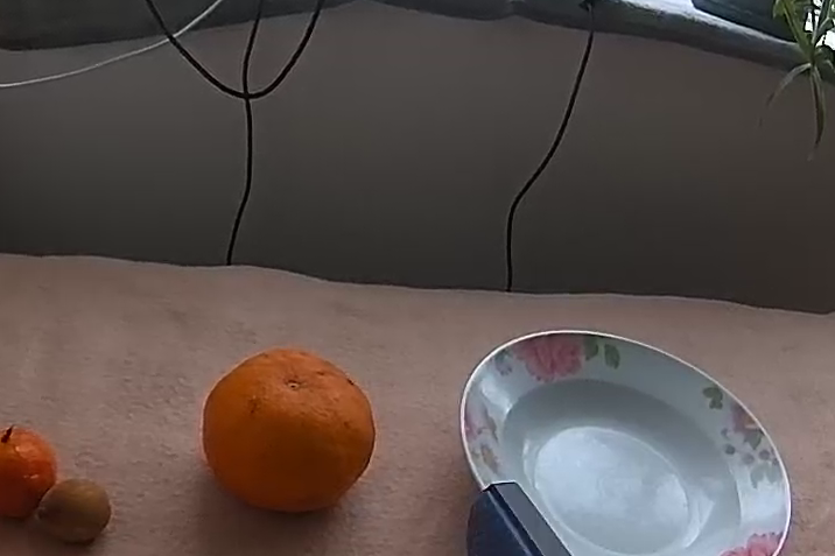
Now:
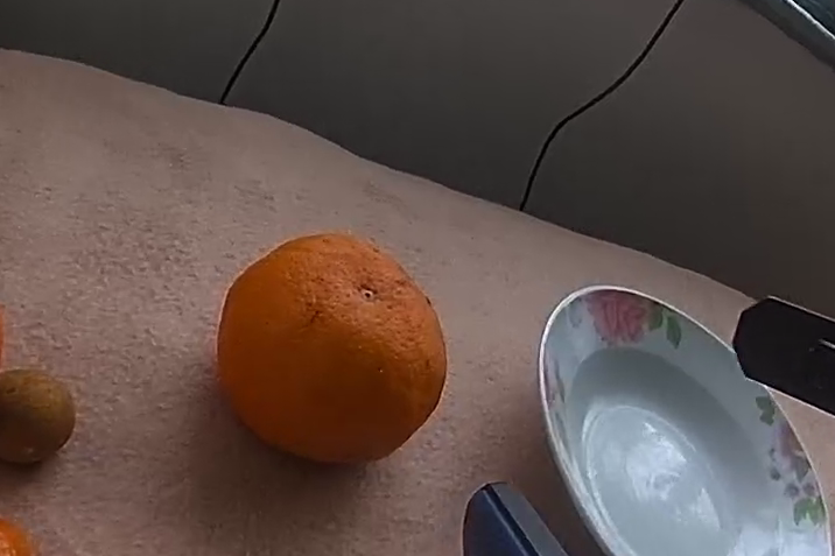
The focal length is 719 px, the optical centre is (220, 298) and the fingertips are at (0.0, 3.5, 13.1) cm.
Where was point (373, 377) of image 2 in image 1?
[303, 442]
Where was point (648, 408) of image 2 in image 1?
[600, 424]
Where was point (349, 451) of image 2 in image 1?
[305, 500]
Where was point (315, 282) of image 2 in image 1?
[255, 385]
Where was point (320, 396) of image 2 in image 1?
[266, 464]
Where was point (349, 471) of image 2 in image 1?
[318, 516]
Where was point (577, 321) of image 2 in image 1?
[506, 369]
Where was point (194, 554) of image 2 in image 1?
out of view
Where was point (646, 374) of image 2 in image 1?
[593, 397]
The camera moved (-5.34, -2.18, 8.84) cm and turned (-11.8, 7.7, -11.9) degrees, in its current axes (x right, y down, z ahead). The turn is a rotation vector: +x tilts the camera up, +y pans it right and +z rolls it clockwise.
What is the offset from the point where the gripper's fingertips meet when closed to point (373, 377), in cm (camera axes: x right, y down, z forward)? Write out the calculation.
In image 1: (303, 442)
Lens distortion: small
Corrected for the turn = (303, 442) rotated by (11.8, -7.7, 11.9) degrees = (190, 296)
Shift in x = 190 - 373 = -183 px
Pixels from centre = 190 - 220 = -30 px
Depth = (focal length * move right - pixels from centre * move ahead) / shift = (719 * (-5.34) - (-30) * 8.84) / (-183) = (-3839.46 - (-265.2)) / (-183) = -3574.26 / (-183) = 19.5 cm
Right of the camera = (x - centre x) * depth / focal length = (373 - 220) * 19.5 / 719 = 4.1 cm
Down from the camera = (y - centre y) * depth / focal length = (377 - 298) * 19.5 / 719 = 2.1 cm
Offset = (right, down, depth) - fingertips = (4.1, 2.1, 19.5) - (0.0, 3.5, 13.1) = (4.1, -1.4, 6.4) cm
Between the fingers? no
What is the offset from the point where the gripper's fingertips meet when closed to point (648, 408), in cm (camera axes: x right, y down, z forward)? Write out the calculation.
In image 1: (600, 424)
Lens distortion: too large to triangulate
Estimated depth ≈ 28.1 cm
Right of the camera ≈ 19.4 cm
Down from the camera ≈ 5.0 cm
Offset = (right, down, depth) - fingertips = (19.4, 5.0, 28.1) - (0.0, 3.5, 13.1) = (19.4, 1.5, 15.0) cm
Between the fingers? no
